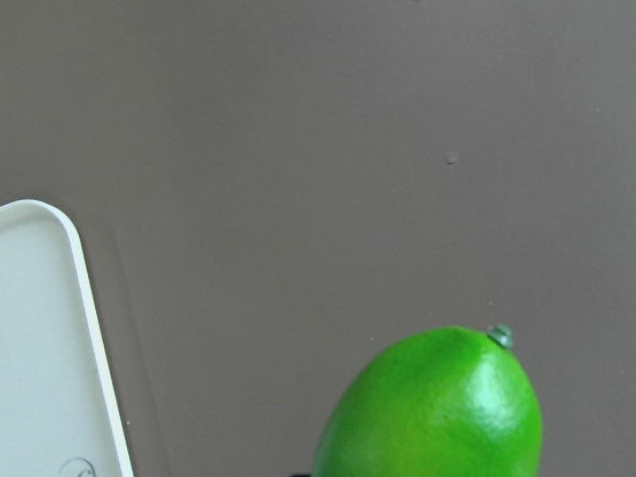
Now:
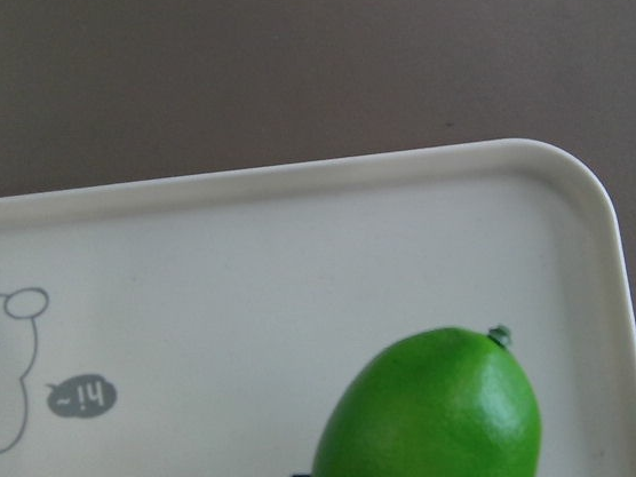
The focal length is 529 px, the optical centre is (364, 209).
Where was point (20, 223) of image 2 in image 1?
out of view
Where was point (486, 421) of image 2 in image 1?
moved
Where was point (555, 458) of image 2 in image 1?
[75, 379]
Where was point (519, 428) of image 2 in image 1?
moved
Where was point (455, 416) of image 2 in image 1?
moved
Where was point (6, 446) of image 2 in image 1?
out of view
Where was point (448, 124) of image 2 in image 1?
[7, 193]
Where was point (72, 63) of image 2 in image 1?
out of view
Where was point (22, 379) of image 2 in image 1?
out of view
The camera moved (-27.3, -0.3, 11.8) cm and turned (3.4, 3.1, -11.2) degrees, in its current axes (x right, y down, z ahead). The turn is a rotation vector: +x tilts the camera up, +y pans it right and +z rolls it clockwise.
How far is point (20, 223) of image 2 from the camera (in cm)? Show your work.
Same point in image 1: out of view, so can't triangulate
Depth by eye ≈ 21.6 cm
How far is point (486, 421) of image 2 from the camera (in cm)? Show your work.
Same point in image 1: it moved, so can't triangulate
Depth by eye ≈ 11.0 cm
